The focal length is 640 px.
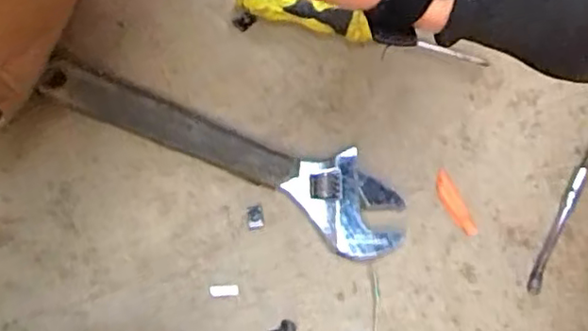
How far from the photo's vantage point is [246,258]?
459mm

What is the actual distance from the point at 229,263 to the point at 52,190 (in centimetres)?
14.3

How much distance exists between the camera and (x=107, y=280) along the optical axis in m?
0.449

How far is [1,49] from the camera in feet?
1.446

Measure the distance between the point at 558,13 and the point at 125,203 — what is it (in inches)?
12.71

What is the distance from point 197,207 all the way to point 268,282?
0.249 feet

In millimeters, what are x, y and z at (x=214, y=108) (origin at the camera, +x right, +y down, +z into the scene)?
(-61, -44, 492)

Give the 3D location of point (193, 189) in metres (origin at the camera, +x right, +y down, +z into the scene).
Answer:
(-0.076, 0.018, 0.477)

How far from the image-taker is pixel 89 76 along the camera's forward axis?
0.480m

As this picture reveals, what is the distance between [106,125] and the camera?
1.592ft

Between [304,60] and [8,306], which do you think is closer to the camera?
[8,306]

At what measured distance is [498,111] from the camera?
0.506m

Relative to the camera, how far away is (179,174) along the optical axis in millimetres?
481

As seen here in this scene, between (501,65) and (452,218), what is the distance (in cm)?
13.7

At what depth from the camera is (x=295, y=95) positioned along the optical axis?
501mm

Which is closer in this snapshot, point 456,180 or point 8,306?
point 8,306

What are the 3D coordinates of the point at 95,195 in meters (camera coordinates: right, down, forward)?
(-0.148, 0.022, 0.473)

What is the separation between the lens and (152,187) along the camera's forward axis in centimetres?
47.7

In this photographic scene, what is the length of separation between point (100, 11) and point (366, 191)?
254 millimetres

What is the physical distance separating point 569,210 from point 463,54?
0.142 metres
